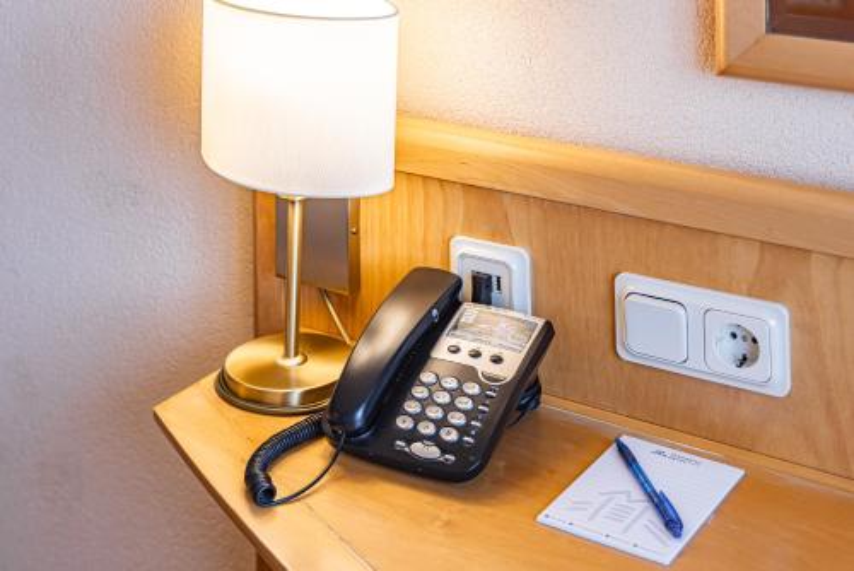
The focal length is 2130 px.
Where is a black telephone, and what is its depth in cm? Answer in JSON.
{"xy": [424, 385], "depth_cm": 172.2}
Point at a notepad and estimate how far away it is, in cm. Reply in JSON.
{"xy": [629, 505], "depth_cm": 165.1}
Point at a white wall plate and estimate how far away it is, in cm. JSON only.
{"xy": [707, 334], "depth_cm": 171.5}
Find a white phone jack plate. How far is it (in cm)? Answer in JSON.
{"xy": [497, 267], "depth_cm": 180.8}
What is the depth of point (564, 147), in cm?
176.0
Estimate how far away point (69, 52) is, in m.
2.08
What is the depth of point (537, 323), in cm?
175.2
